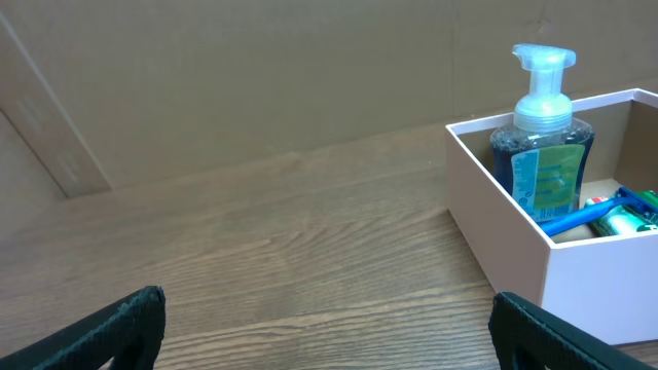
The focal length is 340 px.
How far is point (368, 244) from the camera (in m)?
0.363
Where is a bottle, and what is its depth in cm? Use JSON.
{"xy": [540, 144], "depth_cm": 27.6}
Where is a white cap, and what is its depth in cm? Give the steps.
Pixel: (545, 108)
Edges: (544, 45), (544, 132)
Apparent size = 132 - 45 = 87 px
Real size ≈ 6.8 cm
Depth = focal length × real size / apparent size = 340 × 6.8 / 87 = 26.6 cm
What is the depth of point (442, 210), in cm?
38.6
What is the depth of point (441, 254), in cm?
32.8
